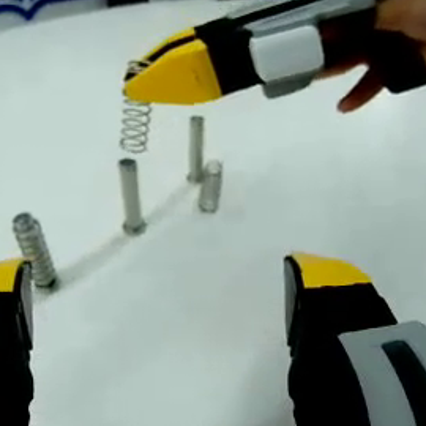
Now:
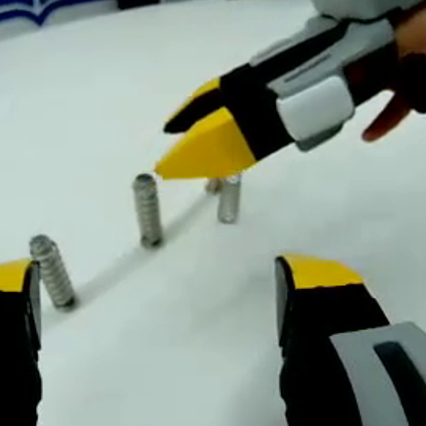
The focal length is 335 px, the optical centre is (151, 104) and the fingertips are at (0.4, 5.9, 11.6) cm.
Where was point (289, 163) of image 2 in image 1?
[271, 154]
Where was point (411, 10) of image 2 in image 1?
out of view
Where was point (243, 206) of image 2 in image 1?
[224, 196]
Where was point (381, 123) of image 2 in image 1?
[355, 96]
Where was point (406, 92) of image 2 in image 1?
[380, 68]
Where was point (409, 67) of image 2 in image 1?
[384, 39]
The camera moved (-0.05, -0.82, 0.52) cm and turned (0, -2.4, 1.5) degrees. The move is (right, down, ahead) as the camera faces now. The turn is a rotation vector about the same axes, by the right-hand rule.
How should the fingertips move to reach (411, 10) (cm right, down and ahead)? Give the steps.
Match in image 1: out of view, so can't triangulate
Estimated depth ≈ 12.3 cm
Right of the camera ≈ 12.7 cm
Down from the camera ≈ -4.6 cm
From the fingertips = (right, down, depth) - fingertips = (12.7, -4.6, 12.3) - (0.4, 5.9, 11.6) = (12.3, -10.5, 0.7) cm
Between the fingers? no
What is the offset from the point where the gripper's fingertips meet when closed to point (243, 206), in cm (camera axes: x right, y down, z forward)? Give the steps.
Match in image 1: (224, 196)
Lens distortion: too large to triangulate
Estimated depth ≈ 25.0 cm
Right of the camera ≈ 7.3 cm
Down from the camera ≈ 8.1 cm
From the fingertips = (right, down, depth) - fingertips = (7.3, 8.1, 25.0) - (0.4, 5.9, 11.6) = (6.9, 2.2, 13.4) cm
Between the fingers? no
